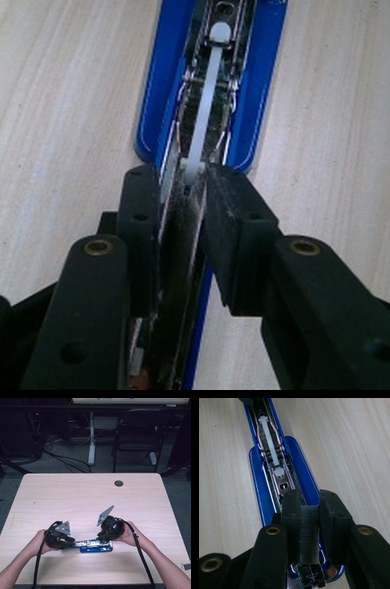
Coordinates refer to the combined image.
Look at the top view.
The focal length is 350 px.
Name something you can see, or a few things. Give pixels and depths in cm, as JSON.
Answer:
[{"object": "blue stapler", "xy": [256, 90], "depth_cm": 15.1}]

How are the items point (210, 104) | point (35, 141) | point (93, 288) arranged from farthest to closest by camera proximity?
point (35, 141) > point (210, 104) > point (93, 288)

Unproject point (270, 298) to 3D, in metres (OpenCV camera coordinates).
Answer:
(0.016, 0.023, 0.079)

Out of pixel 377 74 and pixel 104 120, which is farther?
pixel 377 74

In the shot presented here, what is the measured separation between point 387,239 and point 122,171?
0.113 meters

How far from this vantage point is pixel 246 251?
80 millimetres

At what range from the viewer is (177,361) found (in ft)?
0.314

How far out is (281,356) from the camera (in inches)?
2.85

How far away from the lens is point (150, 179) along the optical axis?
0.314 ft

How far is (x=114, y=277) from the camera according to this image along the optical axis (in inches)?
2.50

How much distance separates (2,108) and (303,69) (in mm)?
138

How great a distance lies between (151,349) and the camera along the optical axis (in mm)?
95

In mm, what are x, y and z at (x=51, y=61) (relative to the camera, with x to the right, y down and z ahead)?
(-66, -62, 156)

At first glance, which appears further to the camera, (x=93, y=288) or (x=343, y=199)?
(x=343, y=199)

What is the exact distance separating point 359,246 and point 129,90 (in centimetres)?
11.8

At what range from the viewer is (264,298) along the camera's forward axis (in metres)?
0.082

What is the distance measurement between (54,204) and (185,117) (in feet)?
0.216

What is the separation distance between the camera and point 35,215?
0.138m
